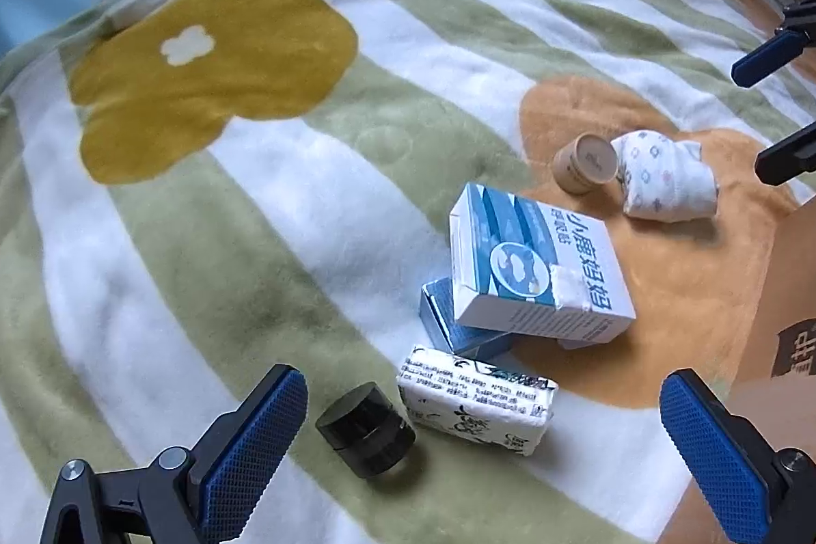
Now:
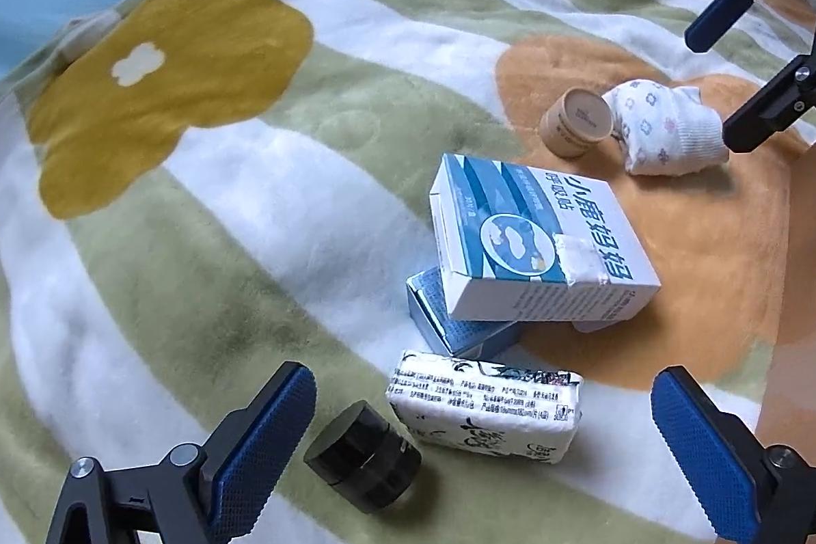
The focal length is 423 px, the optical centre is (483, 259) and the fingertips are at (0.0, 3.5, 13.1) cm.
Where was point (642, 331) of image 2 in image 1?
[616, 354]
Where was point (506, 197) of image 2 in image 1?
[515, 228]
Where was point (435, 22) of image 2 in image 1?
[471, 50]
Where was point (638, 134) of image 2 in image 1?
[638, 182]
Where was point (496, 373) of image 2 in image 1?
[488, 372]
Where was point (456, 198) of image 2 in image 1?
[474, 224]
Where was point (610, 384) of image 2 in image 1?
[581, 395]
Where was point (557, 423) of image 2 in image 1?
[532, 418]
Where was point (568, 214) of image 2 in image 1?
[565, 248]
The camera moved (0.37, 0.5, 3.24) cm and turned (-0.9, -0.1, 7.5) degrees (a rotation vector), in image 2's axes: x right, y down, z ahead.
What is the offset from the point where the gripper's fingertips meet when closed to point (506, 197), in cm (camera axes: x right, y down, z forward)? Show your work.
In image 1: (515, 228)
Lens distortion: small
Corrected for the turn = (515, 228) rotated by (0.9, 0.1, -7.5) degrees = (511, 217)
Shift in y = 217 - 197 = 20 px
Pixels from centre = 217 - 259 = -42 px
Depth = (focal length * move down - pixels from centre * move ahead) / shift = (423 * 0.5 - (-42) * 3.24) / 20 = (211.5 - (-136.08)) / 20 = 347.58 / 20 = 17.4 cm
Right of the camera = (x - centre x) * depth / focal length = (506 - 483) * 17.4 / 423 = 0.9 cm
Down from the camera = (y - centre y) * depth / focal length = (197 - 259) * 17.4 / 423 = -2.6 cm
From the fingertips = (right, down, depth) - fingertips = (0.9, -2.6, 17.4) - (0.0, 3.5, 13.1) = (0.9, -6.1, 4.3) cm
Between the fingers? no
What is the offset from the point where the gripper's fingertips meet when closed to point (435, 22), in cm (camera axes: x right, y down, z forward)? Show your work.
In image 1: (471, 50)
Lens distortion: too large to triangulate
Depth ~ 28.4 cm
Right of the camera ~ -3.7 cm
Down from the camera ~ -18.0 cm
From the fingertips = (right, down, depth) - fingertips = (-3.7, -18.0, 28.4) - (0.0, 3.5, 13.1) = (-3.7, -21.5, 15.3) cm
Between the fingers? no
